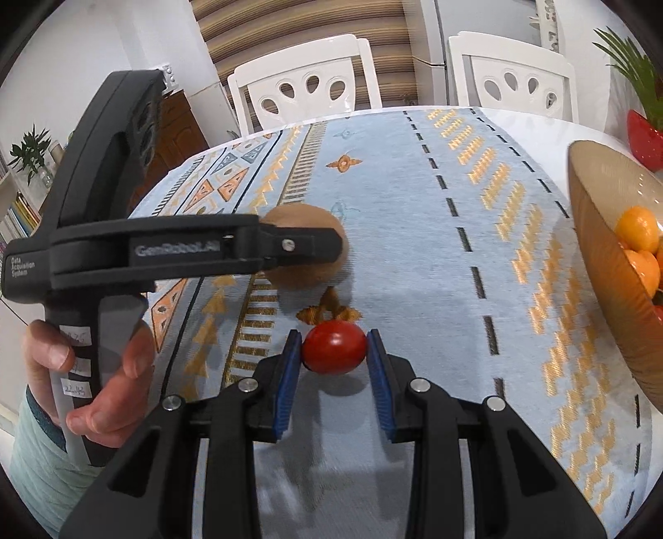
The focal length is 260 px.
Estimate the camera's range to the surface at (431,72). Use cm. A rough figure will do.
~72 cm

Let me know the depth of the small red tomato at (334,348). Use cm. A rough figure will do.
~11 cm

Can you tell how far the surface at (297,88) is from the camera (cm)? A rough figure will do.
~50 cm

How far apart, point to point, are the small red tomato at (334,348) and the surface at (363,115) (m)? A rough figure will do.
~0.43 m

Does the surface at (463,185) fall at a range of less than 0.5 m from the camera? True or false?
true

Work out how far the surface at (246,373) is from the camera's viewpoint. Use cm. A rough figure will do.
~15 cm

